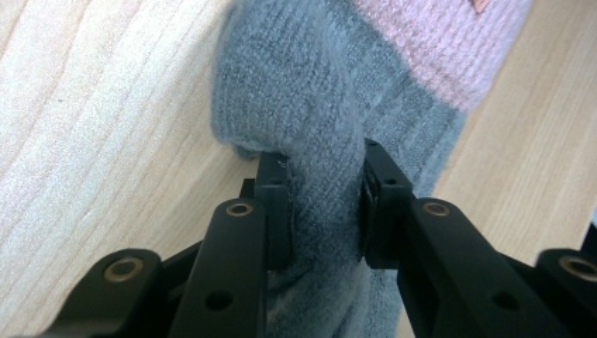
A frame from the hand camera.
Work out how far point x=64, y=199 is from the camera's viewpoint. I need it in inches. That's 3.9 in.
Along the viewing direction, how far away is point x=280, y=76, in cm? That's 9.1 cm.
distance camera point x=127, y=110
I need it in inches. It's 4.1 in away.
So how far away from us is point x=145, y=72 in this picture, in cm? About 10.6 cm.
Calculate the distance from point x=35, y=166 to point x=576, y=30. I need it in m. approx 0.245 m
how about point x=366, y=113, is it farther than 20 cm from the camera No.
